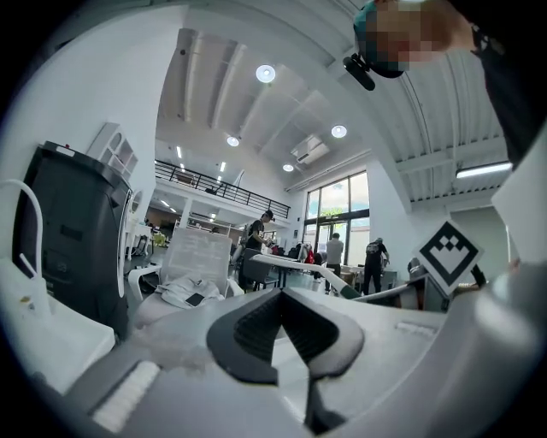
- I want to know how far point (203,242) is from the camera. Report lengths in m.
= 0.86
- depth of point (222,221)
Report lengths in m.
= 6.17
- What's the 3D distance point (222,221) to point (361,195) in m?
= 6.19
